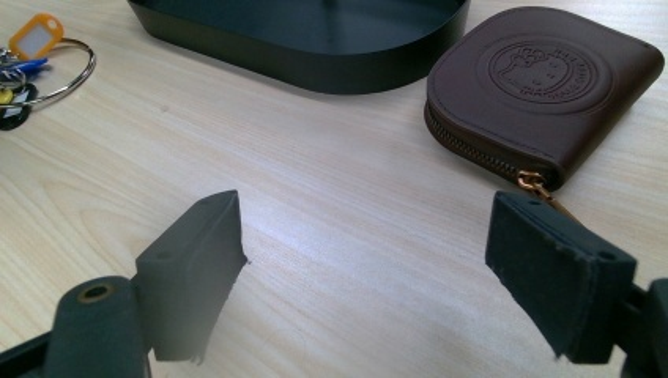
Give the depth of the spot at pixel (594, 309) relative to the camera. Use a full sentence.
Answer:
The z-distance from the camera to the spot at pixel (594, 309) is 63 millimeters.
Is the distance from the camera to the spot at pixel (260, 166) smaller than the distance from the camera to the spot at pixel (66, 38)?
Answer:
Yes.
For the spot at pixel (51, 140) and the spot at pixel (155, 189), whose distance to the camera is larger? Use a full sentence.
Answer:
For the spot at pixel (51, 140) versus the spot at pixel (155, 189), the deeper object is the spot at pixel (51, 140).
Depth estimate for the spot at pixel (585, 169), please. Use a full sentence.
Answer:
The distance from the camera to the spot at pixel (585, 169) comes out to 166 millimeters.
